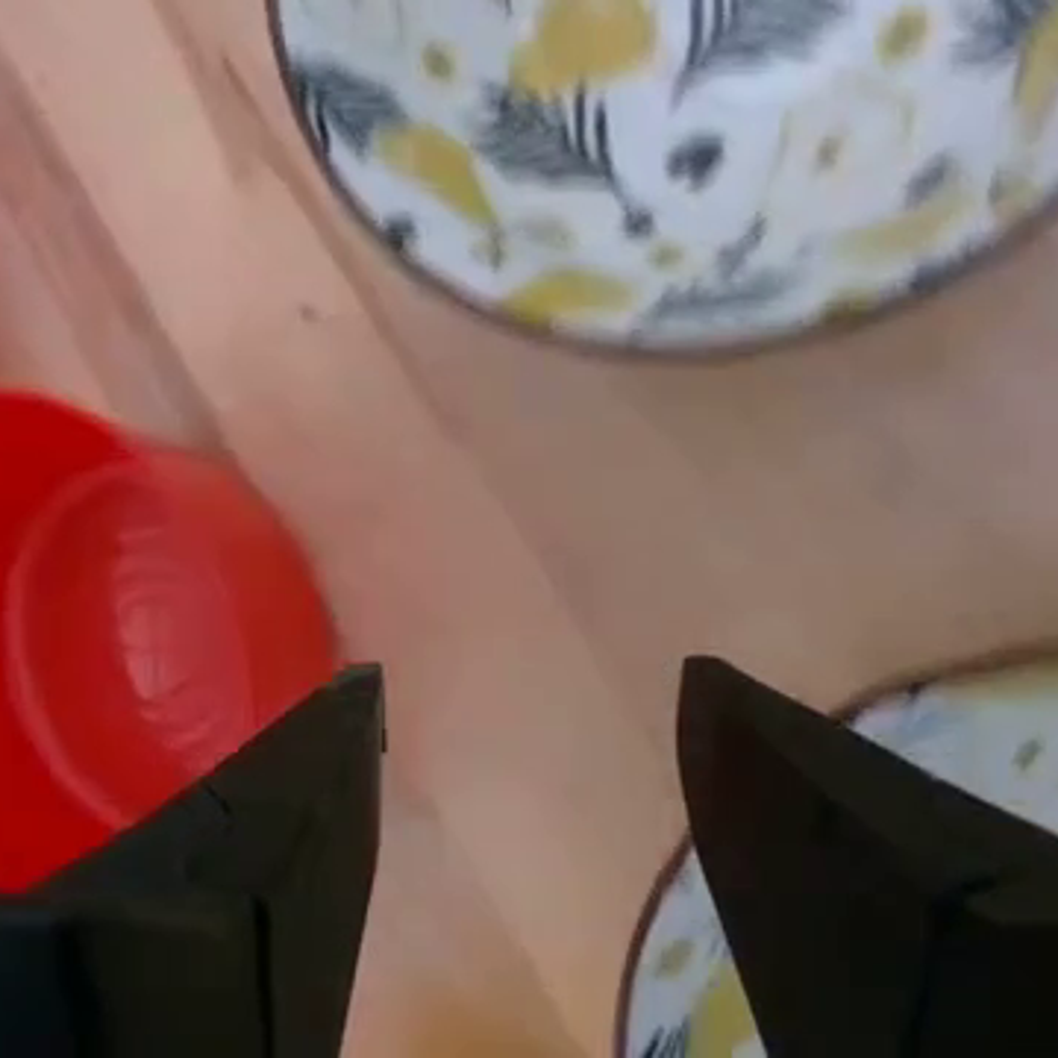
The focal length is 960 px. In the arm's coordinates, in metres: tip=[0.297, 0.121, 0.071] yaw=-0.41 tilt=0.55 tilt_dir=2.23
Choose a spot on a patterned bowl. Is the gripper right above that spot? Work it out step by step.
Patterned bowl: pixel (677, 174)
Where the gripper would land: (680, 600)
Error right in the picture ≈ 0.000 m
Error up in the picture ≈ 0.072 m
Picture right, in the arm's axes = (cos(yaw), sin(yaw)) = (cos(-0.41), sin(-0.41)) = (0.917, -0.399)
Picture up, in the arm's axes = (-sin(yaw), cos(yaw)) = (0.399, 0.917)
Move = error right · picture right + error up · picture up = 0.000 · (0.917, -0.399) + 0.072 · (0.399, 0.917) = (0.029, 0.066) m
Goal = tip + move = (0.297, 0.121) + (0.029, 0.066) = (0.326, 0.187) m
Length of the move = √(0.029² + 0.066²) = 0.072 m
Lined up (within 0.02 m)? 0.072 ≥ 0.02, so no
